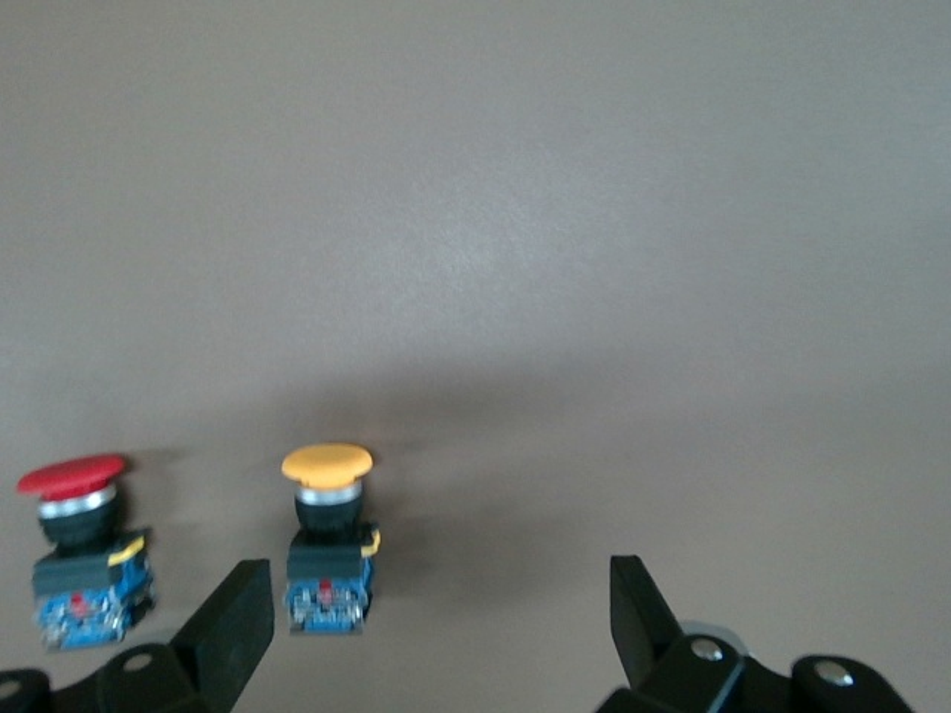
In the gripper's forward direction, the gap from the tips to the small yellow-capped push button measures 3.3 in.
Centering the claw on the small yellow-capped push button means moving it 2.1 in to the left and 0.1 in up.
